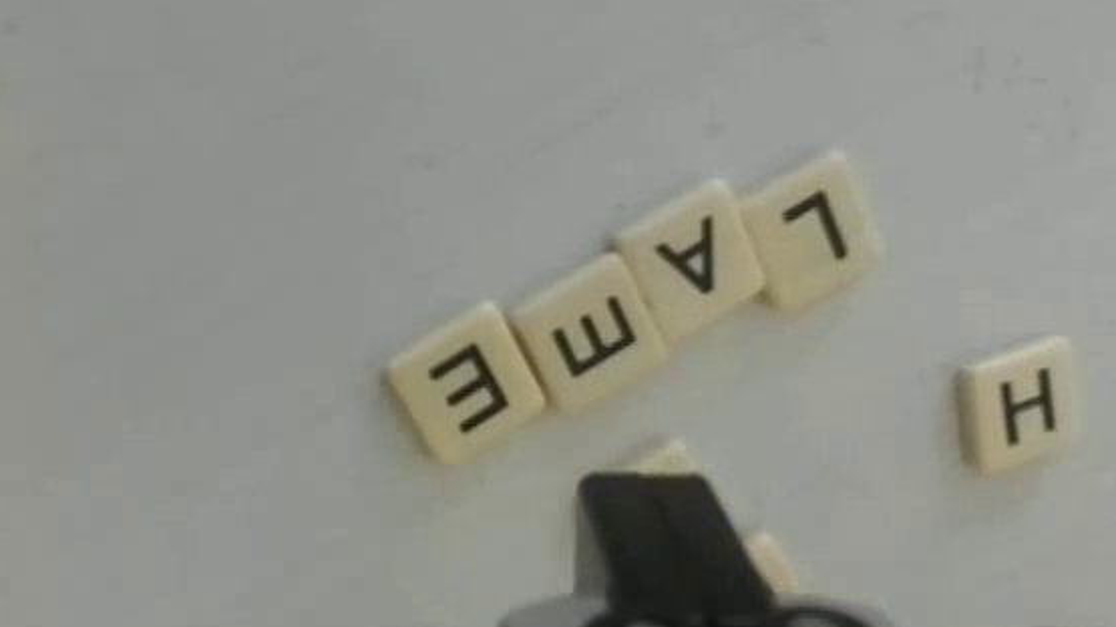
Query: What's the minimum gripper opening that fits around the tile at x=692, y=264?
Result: Roughly 0.019m.
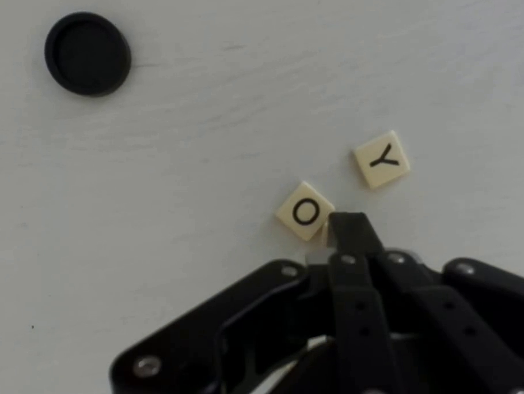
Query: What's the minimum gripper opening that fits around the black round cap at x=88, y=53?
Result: Roughly 0.033m.
